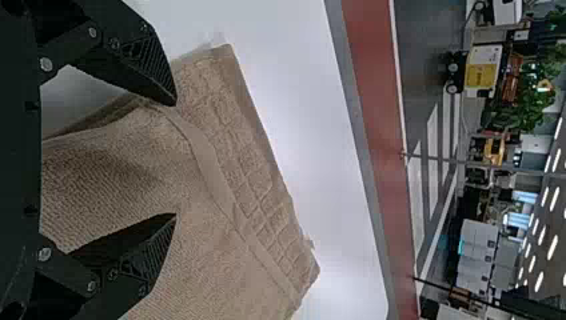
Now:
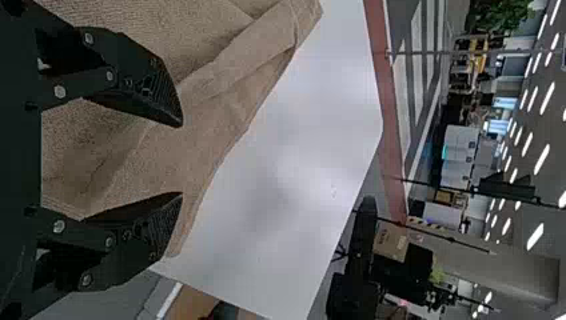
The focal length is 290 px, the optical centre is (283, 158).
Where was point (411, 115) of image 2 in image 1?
[426, 207]
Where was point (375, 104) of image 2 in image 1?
[380, 295]
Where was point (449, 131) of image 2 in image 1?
[465, 226]
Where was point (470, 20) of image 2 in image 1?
[486, 117]
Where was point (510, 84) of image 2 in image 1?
[530, 179]
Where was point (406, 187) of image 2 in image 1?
[418, 285]
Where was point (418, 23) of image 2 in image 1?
[434, 123]
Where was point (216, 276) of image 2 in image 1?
out of view
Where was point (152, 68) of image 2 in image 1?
moved
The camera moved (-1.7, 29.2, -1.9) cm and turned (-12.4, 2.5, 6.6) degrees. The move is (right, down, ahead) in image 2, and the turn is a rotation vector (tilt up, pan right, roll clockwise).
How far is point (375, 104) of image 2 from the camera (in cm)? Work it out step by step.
In image 1: (380, 295)
Lens distortion: small
Without the rotation = (380, 295) rotated by (12.4, -2.5, -6.6) degrees = (370, 213)
Disparity in y = 213 - 104 = 109 px
Pixels from centre = 213 - 158 = 55 px
Depth = (focal length × move down - pixels from centre × move ahead) / disparity = (290 × 29.2 - 55 × (-1.9)) / 109 = (8468 - (-104.5)) / 109 = 8572.5 / 109 = 78.6 cm
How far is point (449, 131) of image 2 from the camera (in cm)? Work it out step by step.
In image 1: (465, 226)
Lens distortion: small
Without the rotation = (465, 226) rotated by (12.4, -2.5, -6.6) degrees = (447, 142)
Disparity in y = 142 - 131 = 11 px
Pixels from centre = 142 - 158 = -16 px
Depth = (focal length × move down - pixels from centre × move ahead) / disparity = (290 × 29.2 - (-16) × (-1.9)) / 11 = (8468 - 30.4) / 11 = 8437.6 / 11 = 767.1 cm
